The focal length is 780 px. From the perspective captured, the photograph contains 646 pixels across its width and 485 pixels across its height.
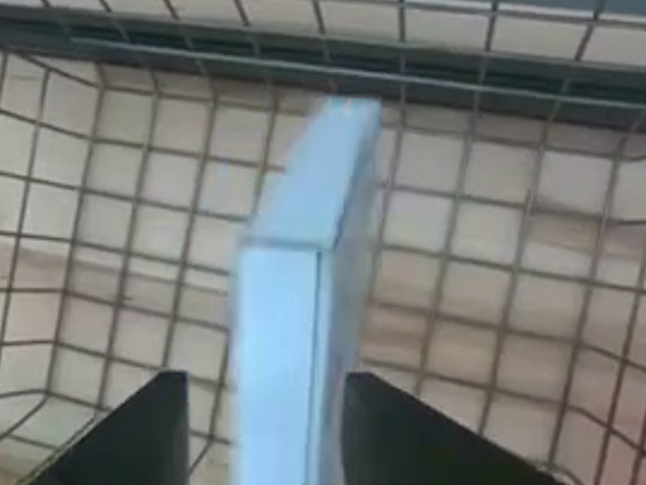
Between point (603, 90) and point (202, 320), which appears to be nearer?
point (603, 90)

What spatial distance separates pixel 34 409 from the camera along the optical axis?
0.363m

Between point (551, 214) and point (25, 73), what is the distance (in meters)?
0.253

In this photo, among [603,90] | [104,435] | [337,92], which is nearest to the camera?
[104,435]

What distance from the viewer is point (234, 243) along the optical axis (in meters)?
0.351

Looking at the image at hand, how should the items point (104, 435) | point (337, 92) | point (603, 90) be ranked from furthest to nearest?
point (337, 92) > point (603, 90) > point (104, 435)

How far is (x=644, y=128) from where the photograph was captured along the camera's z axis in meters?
0.326

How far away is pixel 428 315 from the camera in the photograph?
0.340 m

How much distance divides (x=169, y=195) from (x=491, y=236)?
0.143 metres

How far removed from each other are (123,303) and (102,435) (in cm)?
28.8

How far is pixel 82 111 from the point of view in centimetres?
36.6

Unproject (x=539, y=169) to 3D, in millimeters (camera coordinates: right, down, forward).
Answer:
(86, -30, 337)

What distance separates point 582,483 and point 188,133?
22.4cm

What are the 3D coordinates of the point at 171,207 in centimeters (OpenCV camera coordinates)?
(-7.1, -1.6, 35.6)

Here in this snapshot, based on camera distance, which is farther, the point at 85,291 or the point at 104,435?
the point at 85,291

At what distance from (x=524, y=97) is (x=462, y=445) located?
26.4cm

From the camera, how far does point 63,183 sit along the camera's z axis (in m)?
0.366

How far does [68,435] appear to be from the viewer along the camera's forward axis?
0.361 metres

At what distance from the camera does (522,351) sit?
33.5cm

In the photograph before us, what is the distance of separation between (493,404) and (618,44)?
0.489 ft

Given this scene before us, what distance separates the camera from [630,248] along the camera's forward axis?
0.331 meters

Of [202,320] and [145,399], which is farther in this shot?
[202,320]

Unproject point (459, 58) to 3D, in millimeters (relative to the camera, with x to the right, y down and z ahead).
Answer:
(52, -72, 322)
